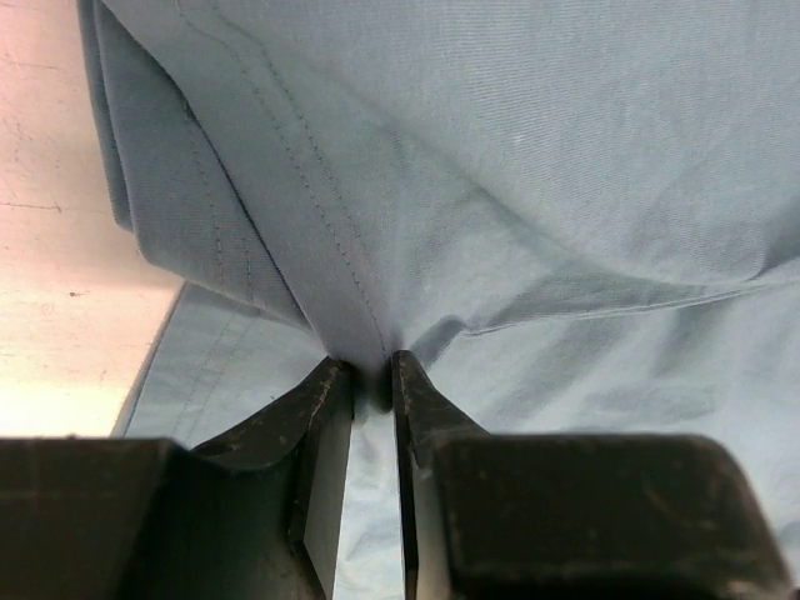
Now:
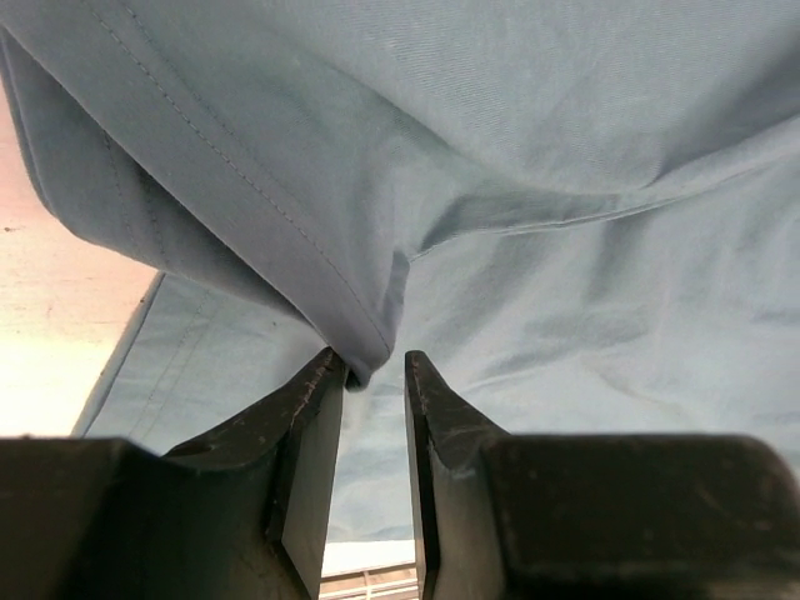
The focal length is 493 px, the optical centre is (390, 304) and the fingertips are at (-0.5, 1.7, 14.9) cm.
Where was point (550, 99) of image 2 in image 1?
[657, 188]
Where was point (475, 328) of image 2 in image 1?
[540, 402]
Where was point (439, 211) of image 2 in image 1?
[516, 291]
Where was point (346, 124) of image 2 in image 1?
[439, 191]
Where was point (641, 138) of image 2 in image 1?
[744, 228]
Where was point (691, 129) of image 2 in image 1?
[795, 221]
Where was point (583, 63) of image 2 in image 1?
[694, 152]
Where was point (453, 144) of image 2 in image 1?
[558, 236]
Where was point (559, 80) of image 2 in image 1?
[668, 169]
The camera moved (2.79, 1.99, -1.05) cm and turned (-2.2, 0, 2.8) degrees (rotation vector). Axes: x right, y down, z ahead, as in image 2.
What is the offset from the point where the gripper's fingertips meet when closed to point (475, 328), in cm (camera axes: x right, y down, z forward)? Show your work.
Match in image 1: (540, 402)
Lens distortion: small
With the camera's turn undone = (540, 402) rotated by (2.2, 0, -2.8) degrees = (543, 375)
Disparity in x = 543 - 475 = 68 px
Pixels from centre = 543 - 390 = 153 px
Depth = (focal length × move right - pixels from centre × move ahead) / disparity = (493 × 2.79 - 153 × (-1.05)) / 68 = (1375.47 - (-160.65)) / 68 = 1536.12 / 68 = 22.6 cm
Right of the camera = (x - centre x) × depth / focal length = (475 - 390) × 22.6 / 493 = 3.9 cm
Down from the camera = (y - centre y) × depth / focal length = (328 - 304) × 22.6 / 493 = 1.1 cm
Offset = (right, down, depth) - fingertips = (3.9, 1.1, 22.6) - (-0.5, 1.7, 14.9) = (4.4, -0.6, 7.7) cm
Between the fingers? no
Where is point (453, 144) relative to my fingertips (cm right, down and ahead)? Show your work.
Match in image 1: (558, 236)
Lens distortion: small
With the camera's turn undone = (558, 236) rotated by (2.2, 0, -2.8) degrees = (555, 208)
Disparity in x = 555 - 453 = 102 px
Pixels from centre = 555 - 390 = 165 px
Depth = (focal length × move right - pixels from centre × move ahead) / disparity = (493 × 2.79 - 165 × (-1.05)) / 102 = (1375.47 - (-173.25)) / 102 = 1548.72 / 102 = 15.2 cm
Right of the camera = (x - centre x) × depth / focal length = (453 - 390) × 15.2 / 493 = 1.9 cm
Down from the camera = (y - centre y) × depth / focal length = (144 - 304) × 15.2 / 493 = -4.9 cm
Offset = (right, down, depth) - fingertips = (1.9, -4.9, 15.2) - (-0.5, 1.7, 14.9) = (2.4, -6.6, 0.3) cm
Between the fingers? no
